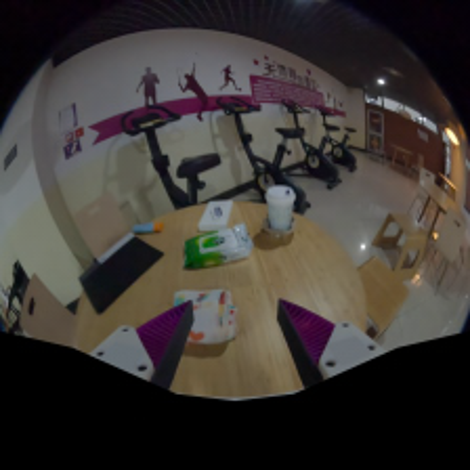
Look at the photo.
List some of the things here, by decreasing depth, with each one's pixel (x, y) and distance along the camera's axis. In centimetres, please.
1. black exercise bike: [340, 154]; 367.5 cm
2. black exercise bike: [317, 164]; 296.7 cm
3. black exercise bike: [267, 173]; 205.9 cm
4. wooden chair: [101, 223]; 110.0 cm
5. black exercise bike: [189, 168]; 102.7 cm
6. orange and blue tube: [147, 227]; 72.3 cm
7. green wet wipes pack: [212, 248]; 53.6 cm
8. white plastic cup: [280, 200]; 51.6 cm
9. black laptop: [103, 284]; 48.3 cm
10. patterned cloth pouch: [215, 311]; 33.9 cm

